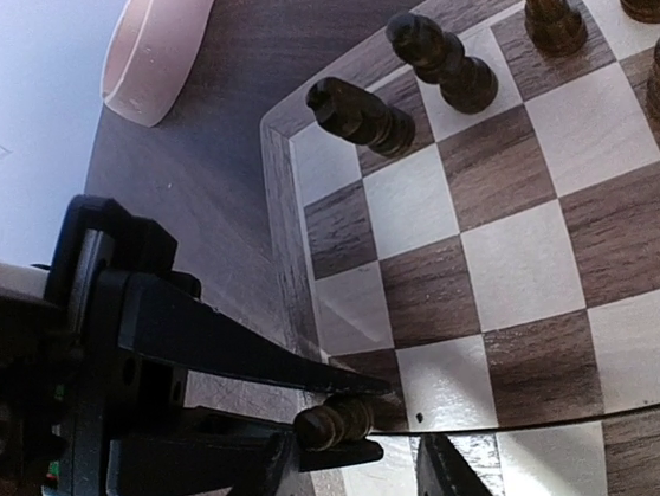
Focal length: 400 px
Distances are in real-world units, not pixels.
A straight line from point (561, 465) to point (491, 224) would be 7 centimeters long.
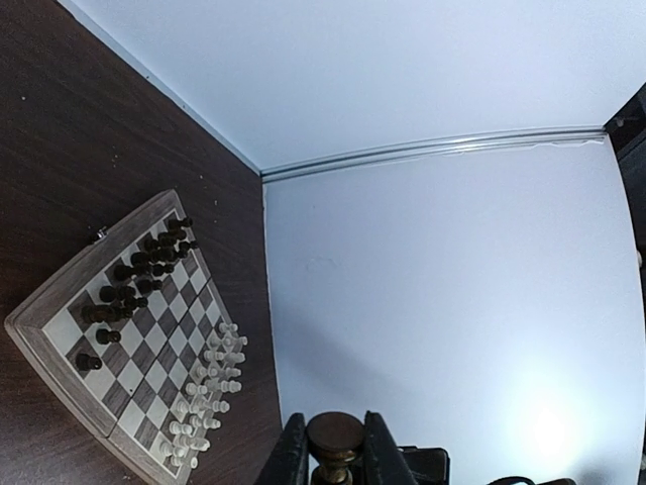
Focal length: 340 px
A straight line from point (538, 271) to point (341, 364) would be 52 centimeters long.
